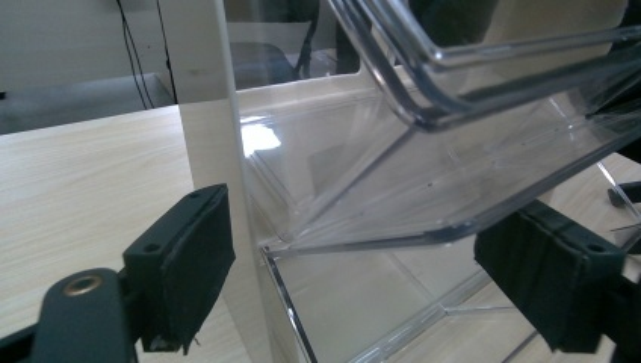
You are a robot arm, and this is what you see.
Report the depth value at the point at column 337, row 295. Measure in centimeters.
Estimated at 24.5 centimeters.
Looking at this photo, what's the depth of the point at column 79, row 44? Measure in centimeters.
It's roughly 122.0 centimeters from the lens.
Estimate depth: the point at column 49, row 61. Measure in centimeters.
About 120.3 centimeters.
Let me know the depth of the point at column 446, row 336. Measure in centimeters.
23.1 centimeters, roughly.
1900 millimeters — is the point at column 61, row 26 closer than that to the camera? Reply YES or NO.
YES
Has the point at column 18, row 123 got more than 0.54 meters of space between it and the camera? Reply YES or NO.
YES
